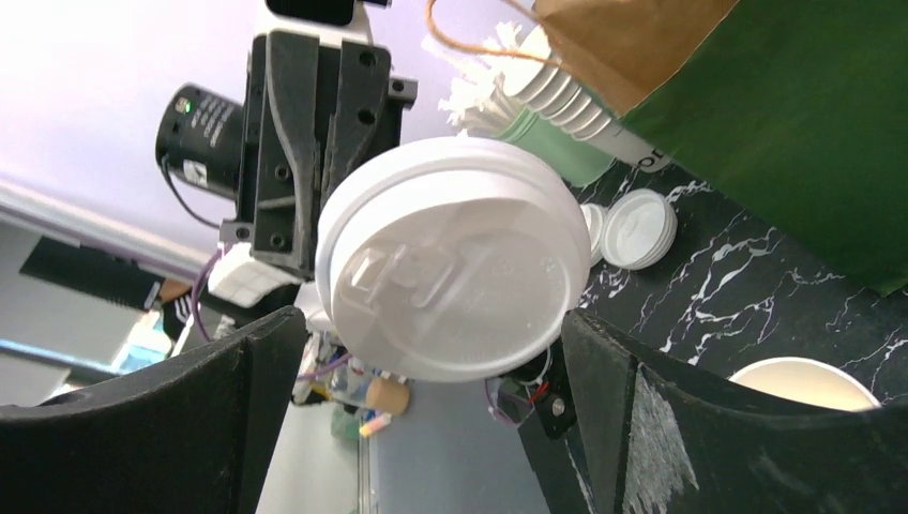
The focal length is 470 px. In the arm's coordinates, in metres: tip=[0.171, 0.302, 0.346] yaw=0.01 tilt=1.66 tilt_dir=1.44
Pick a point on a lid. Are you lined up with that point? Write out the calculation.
Lid: pixel (450, 269)
Spot straight below the gripper: (430, 316)
Offset right in the picture ≈ 0.022 m
Offset up in the picture ≈ -0.001 m
Picture right, in the arm's axes = (cos(yaw), sin(yaw)) = (cos(0.01), sin(0.01)) = (1.000, 0.010)
Picture up, in the arm's axes = (-sin(yaw), cos(yaw)) = (-0.010, 1.000)
Move = offset right × picture right + offset up × picture up = 0.022 × (1.000, 0.010) + (-0.001) × (-0.010, 1.000) = (0.022, -0.001) m
Target = tip + move = (0.171, 0.302) + (0.022, -0.001) = (0.193, 0.301) m
Length of the move = √(0.022² + (-0.001)²) = 0.022 m
Lined up (within 0.02 m)? 0.022 ≥ 0.02, so no
